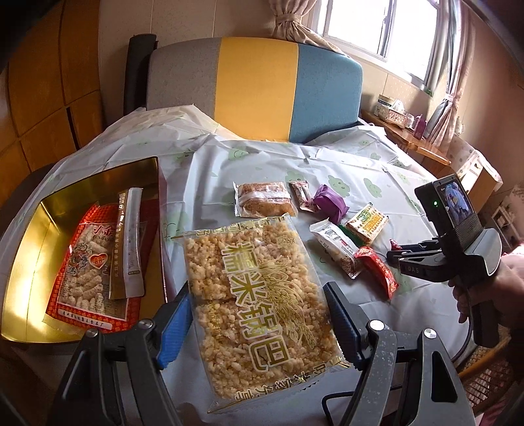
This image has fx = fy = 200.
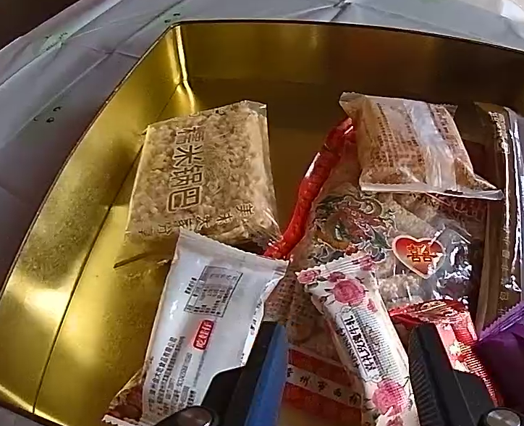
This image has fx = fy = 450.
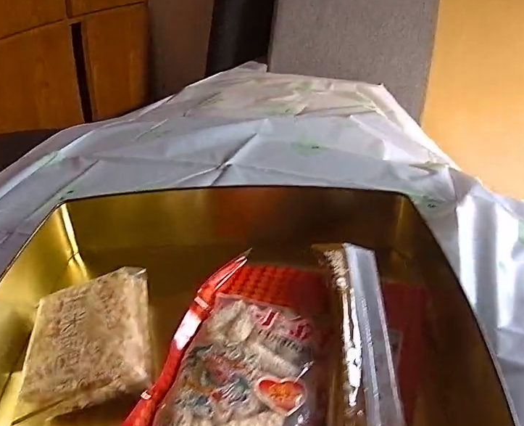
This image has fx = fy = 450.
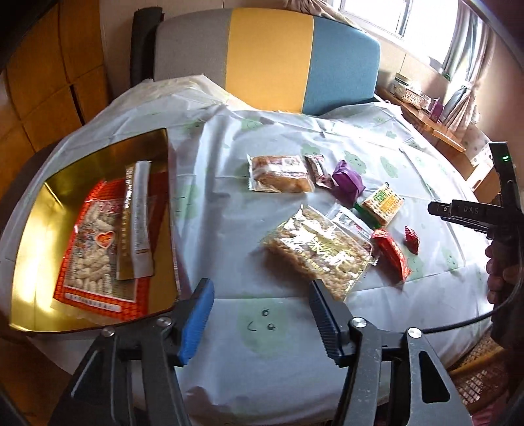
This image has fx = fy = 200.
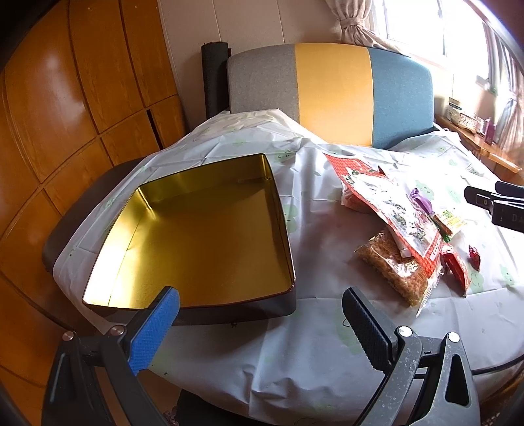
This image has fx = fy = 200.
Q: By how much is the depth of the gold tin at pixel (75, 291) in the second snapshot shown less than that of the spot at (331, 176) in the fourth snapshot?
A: 7 centimetres
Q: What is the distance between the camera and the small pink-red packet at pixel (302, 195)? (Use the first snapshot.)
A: 32 centimetres
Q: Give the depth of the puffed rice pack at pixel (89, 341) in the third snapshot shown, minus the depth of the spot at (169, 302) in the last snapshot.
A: 13 centimetres
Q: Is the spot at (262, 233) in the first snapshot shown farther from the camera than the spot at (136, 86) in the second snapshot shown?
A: no
